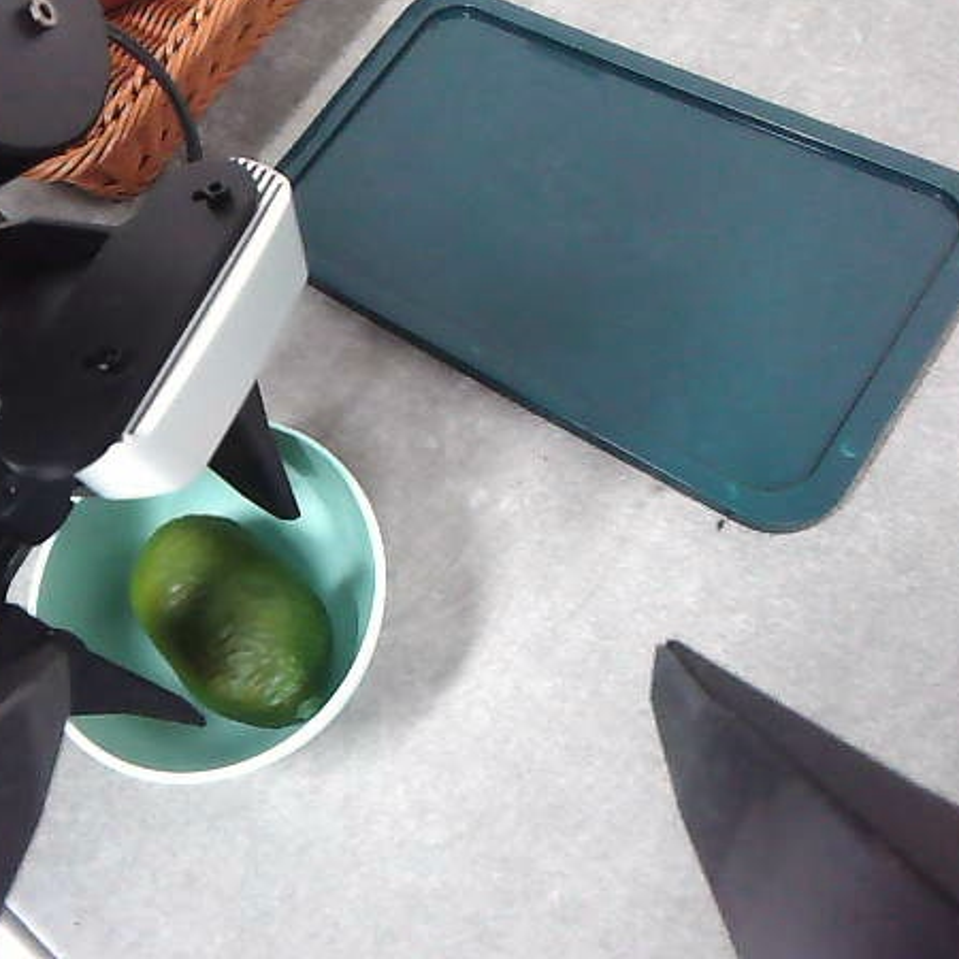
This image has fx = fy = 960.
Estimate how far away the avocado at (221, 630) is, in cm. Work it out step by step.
Actual size ≈ 5.1 cm
Edges: (170, 669), (296, 574)
Size in pixels = sqrt((296 - 170)^2 + (669 - 574)^2) = 158 px
Distance from the camera = focal length * actual size / size in pixels = 960 * 5.1 / 158 = 31.0 cm
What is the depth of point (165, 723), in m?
0.322
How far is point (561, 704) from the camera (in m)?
0.328
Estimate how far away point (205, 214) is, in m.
0.190
